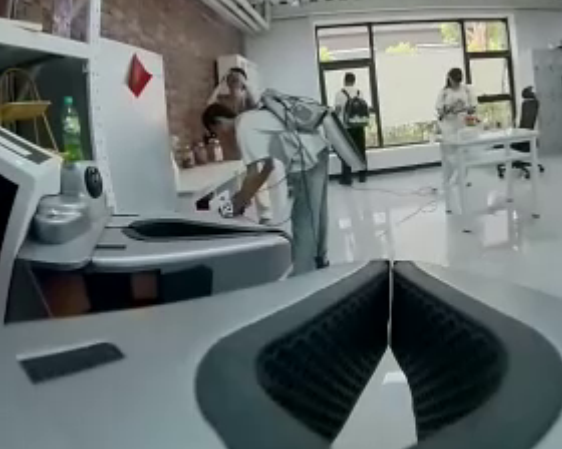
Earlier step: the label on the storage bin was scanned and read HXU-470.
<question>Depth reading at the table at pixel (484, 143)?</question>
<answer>1.96 m</answer>
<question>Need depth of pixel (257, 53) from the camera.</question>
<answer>4.35 m</answer>
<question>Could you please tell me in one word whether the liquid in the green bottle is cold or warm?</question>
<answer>Unknown</answer>
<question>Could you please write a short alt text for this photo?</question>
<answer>Several people are at work in a bright room with a brick wall, seen past a gripper's dark jaws.</answer>
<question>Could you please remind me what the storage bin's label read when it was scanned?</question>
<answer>It read HXU-470.</answer>
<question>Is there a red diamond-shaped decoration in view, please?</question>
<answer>Yes, there is.</answer>
